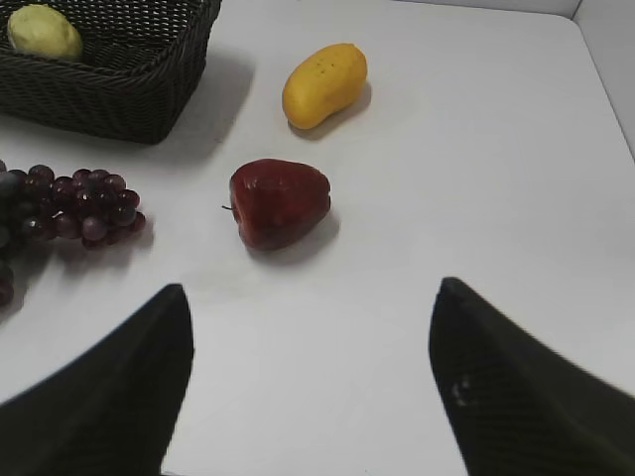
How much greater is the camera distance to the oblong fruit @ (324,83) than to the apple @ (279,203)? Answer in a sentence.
Behind the apple @ (279,203), at a greater camera distance, sits the oblong fruit @ (324,83), by 12.1 cm.
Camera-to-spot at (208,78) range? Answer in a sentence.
The range from the camera to the spot at (208,78) is 58.9 cm.
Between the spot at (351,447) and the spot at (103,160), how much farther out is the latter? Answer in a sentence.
The camera's distance to the spot at (103,160) is greater than its distance to the spot at (351,447) by 17.8 cm.
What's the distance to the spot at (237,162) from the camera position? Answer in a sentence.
The range from the camera to the spot at (237,162) is 49.7 cm.
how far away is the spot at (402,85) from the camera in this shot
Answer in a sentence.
The spot at (402,85) lies at roughly 57.7 cm from the camera.
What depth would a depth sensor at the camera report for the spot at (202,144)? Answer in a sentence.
From the lens, the spot at (202,144) is about 51.5 cm away.
